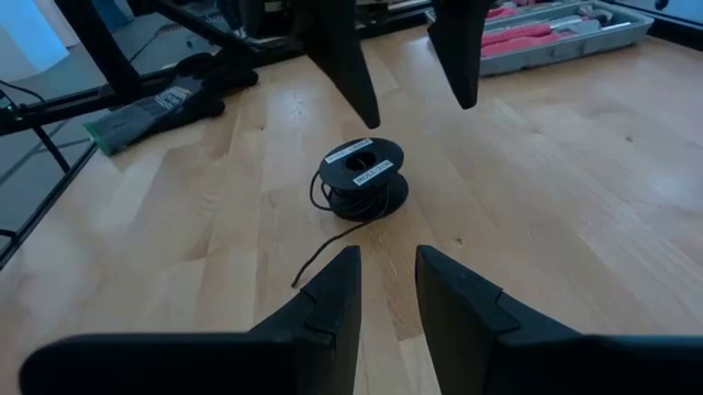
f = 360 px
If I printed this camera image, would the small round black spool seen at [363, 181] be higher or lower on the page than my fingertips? In the camera image, the small round black spool seen at [363, 181] appears higher than the fingertips.
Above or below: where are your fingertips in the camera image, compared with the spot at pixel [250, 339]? The fingertips appear above the spot at pixel [250, 339] in the camera image.
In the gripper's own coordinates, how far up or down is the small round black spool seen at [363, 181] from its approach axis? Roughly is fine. 1 inch down.
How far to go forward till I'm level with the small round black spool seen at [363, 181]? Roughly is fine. 6 inches.
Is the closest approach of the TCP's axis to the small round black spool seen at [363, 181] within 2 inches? Yes.
